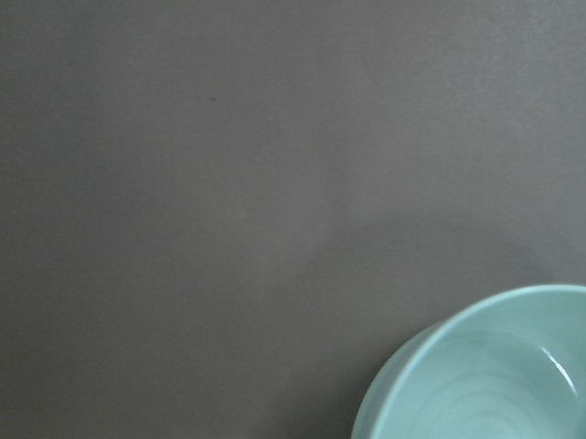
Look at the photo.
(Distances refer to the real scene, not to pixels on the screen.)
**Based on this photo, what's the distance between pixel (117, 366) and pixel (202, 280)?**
43 millimeters

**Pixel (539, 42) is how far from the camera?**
214 millimeters

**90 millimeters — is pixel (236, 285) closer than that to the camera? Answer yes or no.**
no

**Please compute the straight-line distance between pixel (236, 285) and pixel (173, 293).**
23 millimeters

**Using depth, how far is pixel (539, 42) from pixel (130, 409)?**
221 millimeters

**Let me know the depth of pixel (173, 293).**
190 millimeters

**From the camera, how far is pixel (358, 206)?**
200 millimeters

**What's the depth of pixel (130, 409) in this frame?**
190 millimeters

